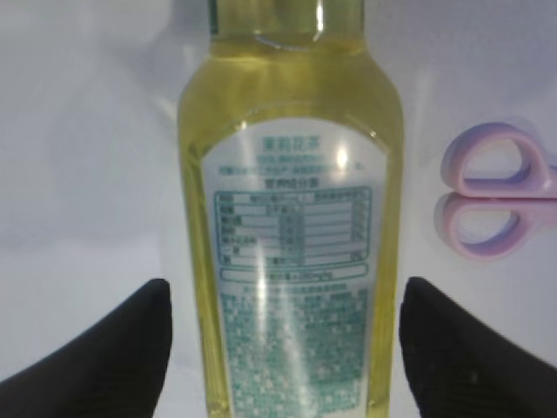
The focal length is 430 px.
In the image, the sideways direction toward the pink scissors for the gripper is right.
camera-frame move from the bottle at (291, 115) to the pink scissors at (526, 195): 9.2 cm to the right, 1.8 cm down and 6.9 cm forward
